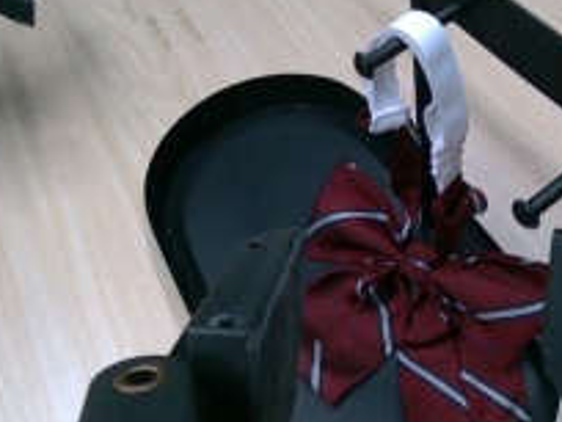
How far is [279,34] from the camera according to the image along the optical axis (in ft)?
1.571

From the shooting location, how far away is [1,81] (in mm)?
509

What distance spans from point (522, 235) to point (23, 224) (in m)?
0.317

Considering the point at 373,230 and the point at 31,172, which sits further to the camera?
the point at 31,172

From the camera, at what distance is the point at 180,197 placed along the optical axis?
1.307 ft

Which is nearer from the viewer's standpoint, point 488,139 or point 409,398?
point 409,398

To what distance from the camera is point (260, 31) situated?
1.590ft

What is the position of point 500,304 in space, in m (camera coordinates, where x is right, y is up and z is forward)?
(0.103, -0.044, 0.269)

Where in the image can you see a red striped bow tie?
(409, 299)

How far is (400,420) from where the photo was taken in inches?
11.35

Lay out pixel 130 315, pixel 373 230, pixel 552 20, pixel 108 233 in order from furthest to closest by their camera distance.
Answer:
1. pixel 552 20
2. pixel 108 233
3. pixel 130 315
4. pixel 373 230

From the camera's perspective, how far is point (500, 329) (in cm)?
27.2

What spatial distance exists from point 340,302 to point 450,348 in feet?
0.208

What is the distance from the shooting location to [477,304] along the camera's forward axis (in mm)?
273

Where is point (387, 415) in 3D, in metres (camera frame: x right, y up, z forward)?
(0.053, -0.102, 0.291)

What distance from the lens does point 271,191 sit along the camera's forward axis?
0.387m

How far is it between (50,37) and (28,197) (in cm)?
16.9

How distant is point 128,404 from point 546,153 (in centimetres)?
35.7
